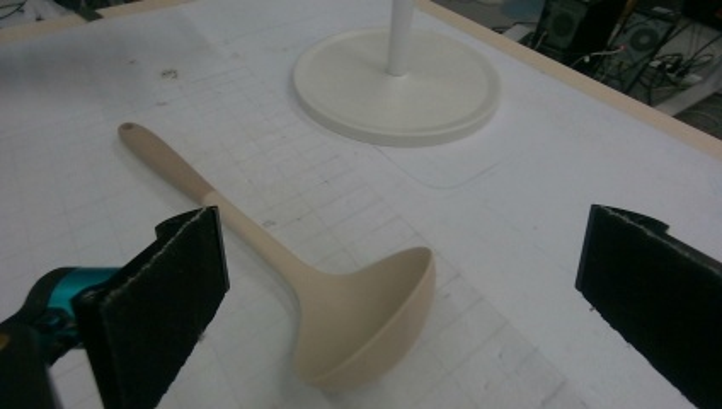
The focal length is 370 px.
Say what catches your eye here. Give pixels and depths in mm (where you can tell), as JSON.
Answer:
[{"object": "bowl", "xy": [375, 321]}, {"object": "ladle", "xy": [256, 234], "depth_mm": 247}]

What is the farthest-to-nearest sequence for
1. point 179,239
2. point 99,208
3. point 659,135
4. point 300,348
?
point 659,135
point 99,208
point 300,348
point 179,239

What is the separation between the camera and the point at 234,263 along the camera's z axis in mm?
234

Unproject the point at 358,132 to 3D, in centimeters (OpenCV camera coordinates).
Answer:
(-0.2, -6.1, 31.3)

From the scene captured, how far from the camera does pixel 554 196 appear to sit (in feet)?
0.92

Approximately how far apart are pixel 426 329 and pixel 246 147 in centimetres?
20.3

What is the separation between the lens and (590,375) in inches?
7.66

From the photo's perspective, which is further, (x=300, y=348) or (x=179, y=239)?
(x=300, y=348)

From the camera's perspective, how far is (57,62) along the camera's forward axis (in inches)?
15.58

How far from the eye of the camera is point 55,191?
27.0 centimetres

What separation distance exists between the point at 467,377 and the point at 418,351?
28mm

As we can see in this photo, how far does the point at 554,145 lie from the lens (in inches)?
12.69

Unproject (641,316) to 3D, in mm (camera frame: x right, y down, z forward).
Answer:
(57, 23, 74)

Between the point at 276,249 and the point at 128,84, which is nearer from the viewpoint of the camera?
the point at 276,249

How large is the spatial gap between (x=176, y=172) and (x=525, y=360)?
256mm

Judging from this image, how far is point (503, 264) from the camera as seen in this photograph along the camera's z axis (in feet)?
0.78

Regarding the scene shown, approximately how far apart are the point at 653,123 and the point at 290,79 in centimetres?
35.6

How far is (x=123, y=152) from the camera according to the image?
0.30 m
